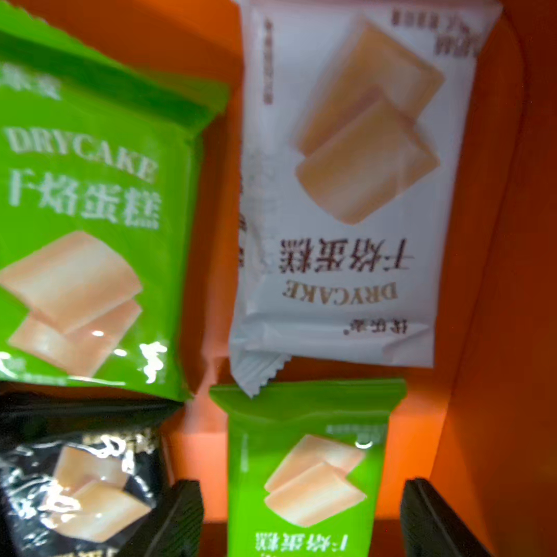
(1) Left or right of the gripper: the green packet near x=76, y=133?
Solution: left
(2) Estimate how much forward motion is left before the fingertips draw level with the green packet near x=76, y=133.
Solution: Estimated 1.5 cm.
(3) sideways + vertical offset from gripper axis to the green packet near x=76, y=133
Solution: You'd move 4.8 cm left and 8.6 cm up.
